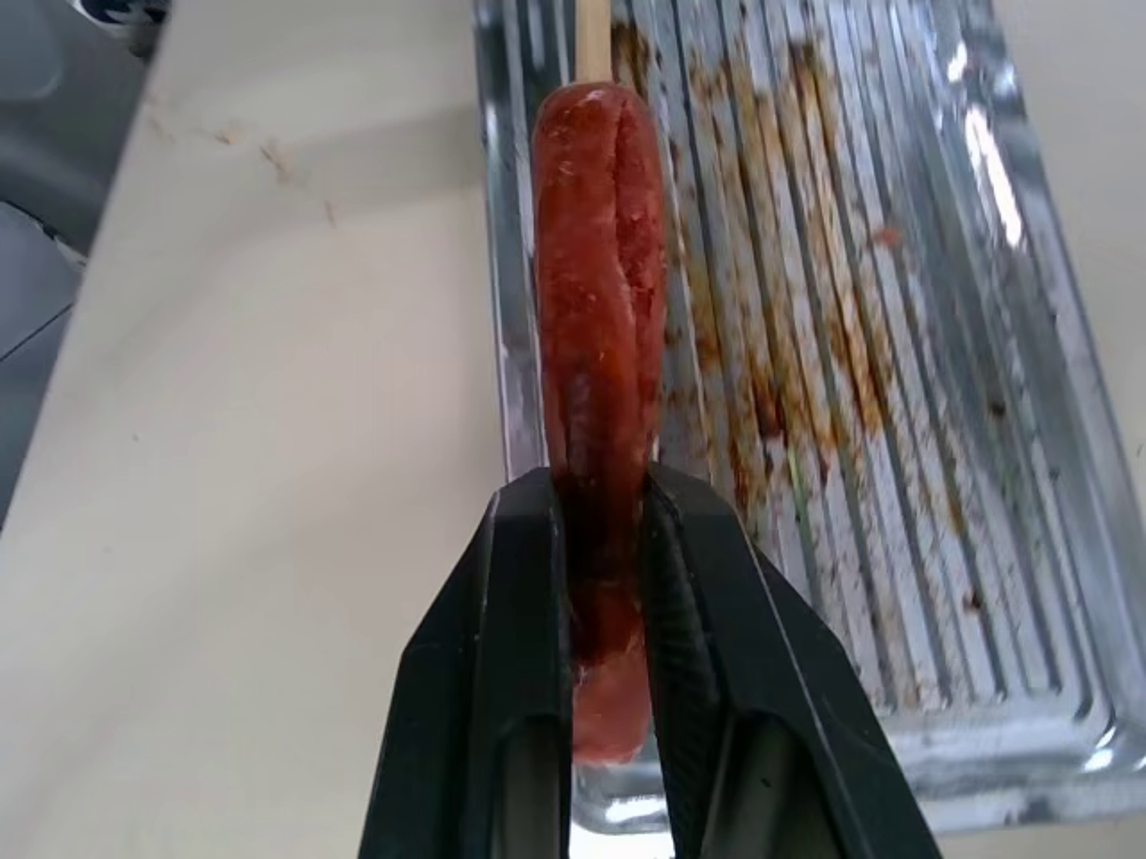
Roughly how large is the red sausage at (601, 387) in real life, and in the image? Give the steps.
Physical size ~ 9.3 cm
Opposite edges: (597, 82), (606, 759)
Size in pixels = sqrt((606 - 597)**2 + (759 - 82)**2) = 677 px
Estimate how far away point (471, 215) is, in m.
0.17
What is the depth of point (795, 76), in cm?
19.1
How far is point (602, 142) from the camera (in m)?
0.09
